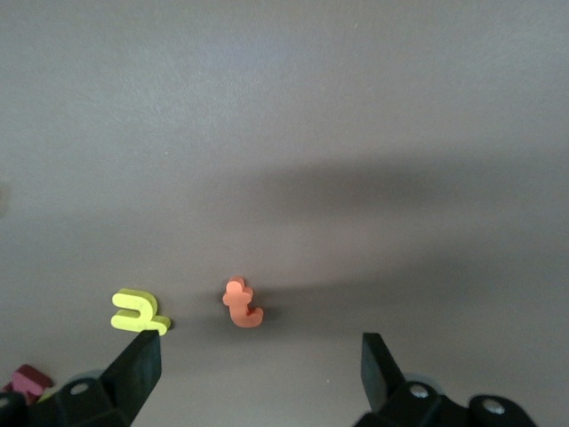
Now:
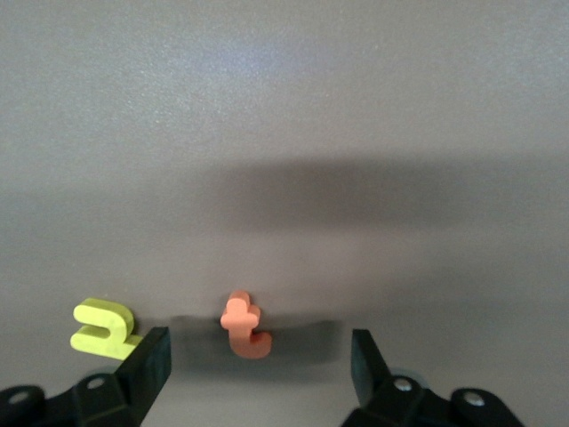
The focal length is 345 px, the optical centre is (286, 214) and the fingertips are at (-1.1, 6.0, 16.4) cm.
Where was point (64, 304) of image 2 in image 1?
[104, 294]
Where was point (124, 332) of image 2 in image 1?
[151, 312]
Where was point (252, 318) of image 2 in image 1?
[246, 296]
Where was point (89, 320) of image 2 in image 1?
[124, 305]
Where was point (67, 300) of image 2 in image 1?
[106, 291]
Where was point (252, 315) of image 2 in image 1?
[247, 294]
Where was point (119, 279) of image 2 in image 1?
[144, 272]
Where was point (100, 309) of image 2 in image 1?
[132, 296]
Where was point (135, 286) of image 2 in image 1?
[157, 277]
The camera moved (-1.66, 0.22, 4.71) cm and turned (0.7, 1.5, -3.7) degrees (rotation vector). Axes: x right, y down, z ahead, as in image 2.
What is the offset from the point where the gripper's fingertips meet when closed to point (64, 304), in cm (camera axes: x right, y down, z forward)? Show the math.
In image 1: (104, 294)
Lens distortion: small
With the camera's turn undone = (104, 294) rotated by (-0.7, -1.5, 3.7) degrees = (87, 287)
Disparity in x = 87 - 64 = 23 px
Pixels from centre = 87 - 286 = -199 px
Depth = (focal length * move right - pixels from centre * move ahead) / disparity = (345 * (-1.66) - (-199) * 4.71) / 23 = (-572.7 - (-937.29)) / 23 = 364.59 / 23 = 15.9 cm
Right of the camera: about -10.4 cm
Down from the camera: about 4.2 cm
From the fingertips = (right, down, depth) - fingertips = (-10.4, 4.2, 15.9) - (-1.1, 6.0, 16.4) = (-9.3, -1.8, -0.5) cm
If I closed now, would that point be between the fingertips? no
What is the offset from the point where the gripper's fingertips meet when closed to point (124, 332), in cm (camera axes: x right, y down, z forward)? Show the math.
In image 1: (151, 312)
Lens distortion: small
With the camera's turn undone = (151, 312) rotated by (-0.7, -1.5, 3.7) degrees = (134, 308)
Disparity in y = 308 - 332 = -24 px
Pixels from centre = 308 - 214 = 94 px
Depth = (focal length * move down - pixels from centre * move ahead) / disparity = (345 * 0.22 - 94 * 4.71) / (-24) = (75.9 - 442.74) / (-24) = -366.84 / (-24) = 15.3 cm
Right of the camera = (x - centre x) * depth / focal length = (124 - 286) * 15.3 / 345 = -7.2 cm
Down from the camera = (y - centre y) * depth / focal length = (332 - 214) * 15.3 / 345 = 5.2 cm
From the fingertips = (right, down, depth) - fingertips = (-7.2, 5.2, 15.3) - (-1.1, 6.0, 16.4) = (-6.1, -0.8, -1.1) cm
If I closed now, would that point be between the fingertips? no
